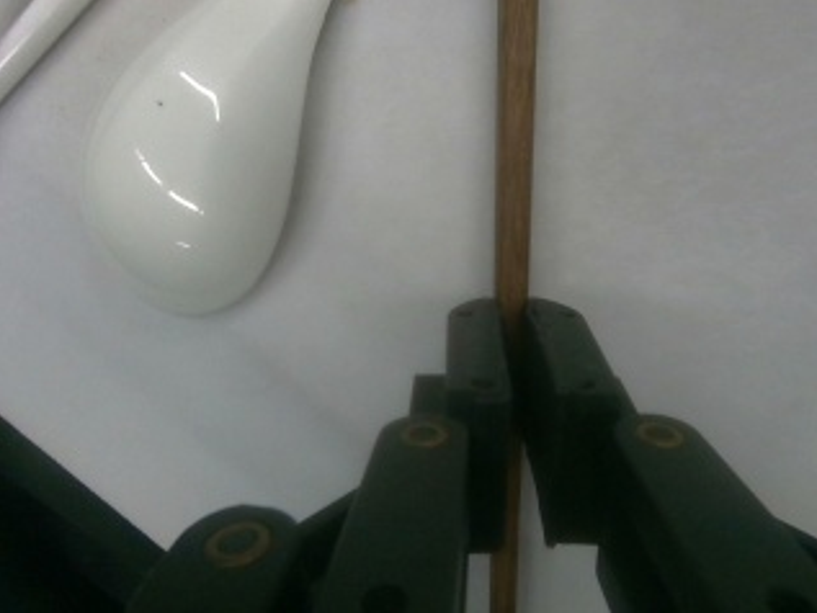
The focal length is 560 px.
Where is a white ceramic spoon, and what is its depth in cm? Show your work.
Position in the image: (194, 145)
Edge pixels: (98, 121), (292, 161)
Size in pixels = sqrt((292 - 98)**2 + (161 - 121)**2) = 198 px
True size ~ 4.2 cm
Depth = focal length * true size / size in pixels = 560 * 4.2 / 198 = 11.9 cm
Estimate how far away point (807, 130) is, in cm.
10.1
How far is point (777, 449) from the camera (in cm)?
11.1
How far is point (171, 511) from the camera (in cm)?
12.8
